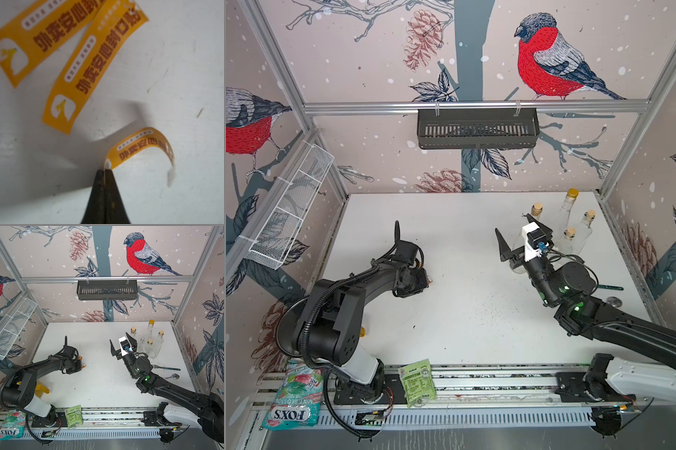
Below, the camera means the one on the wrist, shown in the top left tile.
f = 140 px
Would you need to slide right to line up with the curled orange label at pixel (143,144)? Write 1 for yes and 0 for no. 1
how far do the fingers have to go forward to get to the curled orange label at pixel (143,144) about 0.4 inches
